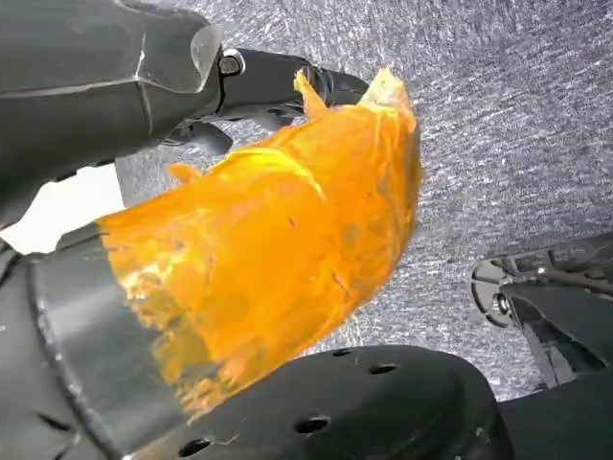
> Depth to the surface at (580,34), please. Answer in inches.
18.3 in
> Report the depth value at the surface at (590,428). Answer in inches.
5.5 in
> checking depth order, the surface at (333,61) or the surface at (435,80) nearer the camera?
the surface at (435,80)
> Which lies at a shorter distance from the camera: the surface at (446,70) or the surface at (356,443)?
the surface at (356,443)
